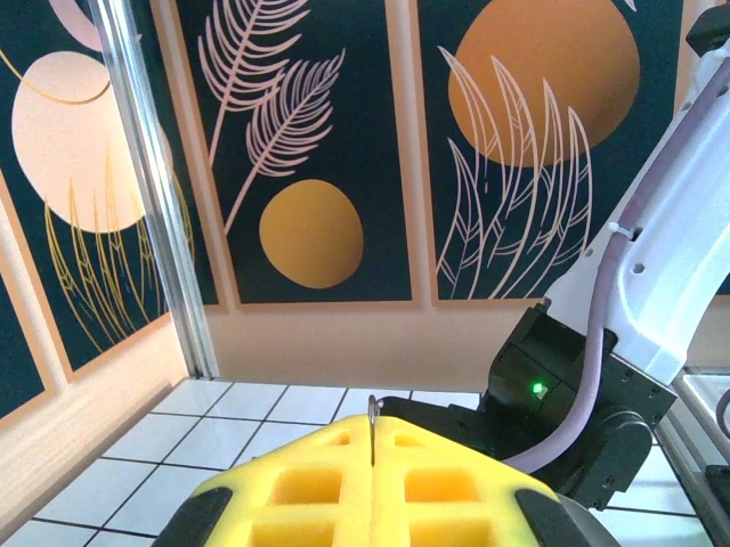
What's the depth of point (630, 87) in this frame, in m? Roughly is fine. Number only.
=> 0.56
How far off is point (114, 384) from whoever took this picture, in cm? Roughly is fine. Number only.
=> 67
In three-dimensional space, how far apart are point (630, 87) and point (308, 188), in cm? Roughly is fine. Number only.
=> 46
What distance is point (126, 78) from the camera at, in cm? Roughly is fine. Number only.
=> 68
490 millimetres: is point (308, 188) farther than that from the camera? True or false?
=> True.
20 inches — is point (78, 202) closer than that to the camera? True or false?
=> False.
